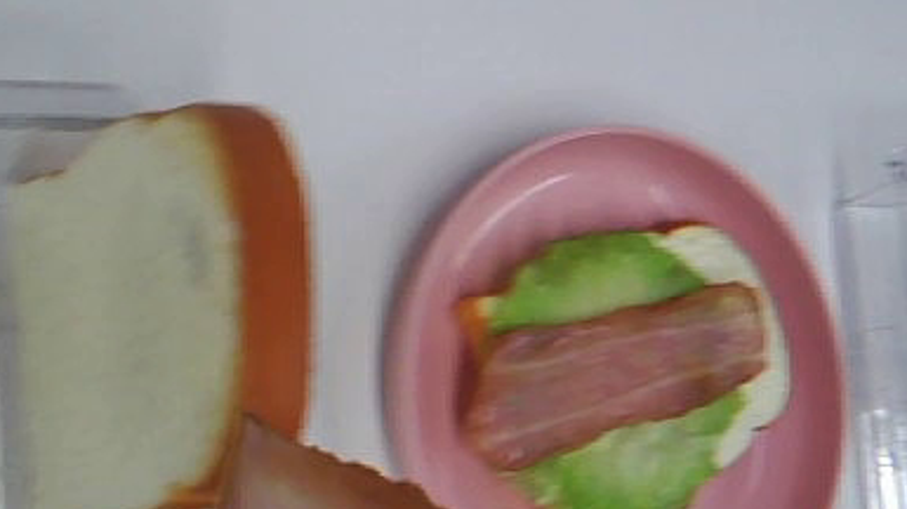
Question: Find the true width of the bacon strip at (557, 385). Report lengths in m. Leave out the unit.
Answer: 0.041

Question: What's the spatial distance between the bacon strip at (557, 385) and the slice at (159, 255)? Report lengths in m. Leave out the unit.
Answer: 0.178

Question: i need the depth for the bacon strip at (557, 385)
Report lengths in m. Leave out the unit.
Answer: 0.418

